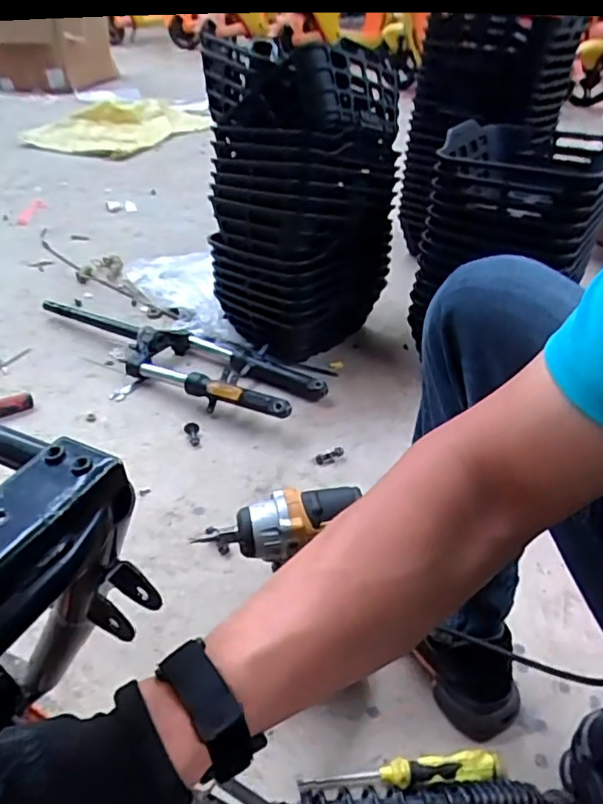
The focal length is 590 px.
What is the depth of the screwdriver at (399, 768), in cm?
59.4
